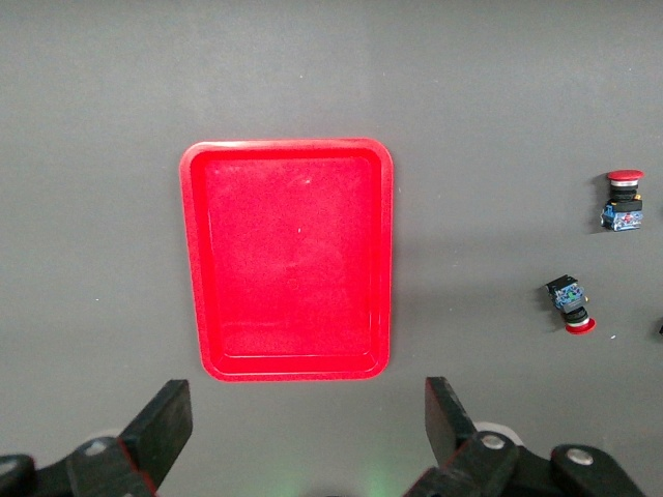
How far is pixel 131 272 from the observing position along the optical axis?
0.560m

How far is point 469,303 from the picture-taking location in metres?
0.580

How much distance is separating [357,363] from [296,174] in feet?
0.932

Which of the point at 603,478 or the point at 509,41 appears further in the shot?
the point at 509,41

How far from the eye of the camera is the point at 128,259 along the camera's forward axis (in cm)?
55.5

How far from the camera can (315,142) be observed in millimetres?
500

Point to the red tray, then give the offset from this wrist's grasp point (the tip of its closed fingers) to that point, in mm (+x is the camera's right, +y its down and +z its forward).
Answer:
[287,259], offset (-55, -53, 392)

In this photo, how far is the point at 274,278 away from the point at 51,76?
0.374 meters

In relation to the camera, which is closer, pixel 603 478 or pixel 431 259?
pixel 603 478

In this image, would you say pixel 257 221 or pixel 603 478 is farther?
pixel 257 221

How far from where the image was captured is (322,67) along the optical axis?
0.494 m

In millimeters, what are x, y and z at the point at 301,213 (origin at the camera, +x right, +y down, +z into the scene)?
(-44, -52, 539)

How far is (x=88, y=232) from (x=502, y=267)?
576 millimetres

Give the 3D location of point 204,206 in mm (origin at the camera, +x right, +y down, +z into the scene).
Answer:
(-172, -61, 530)

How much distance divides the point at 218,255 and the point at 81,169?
207 millimetres

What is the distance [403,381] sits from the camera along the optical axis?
612mm

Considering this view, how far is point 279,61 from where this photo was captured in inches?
19.34

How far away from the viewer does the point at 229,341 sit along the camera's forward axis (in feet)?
1.928
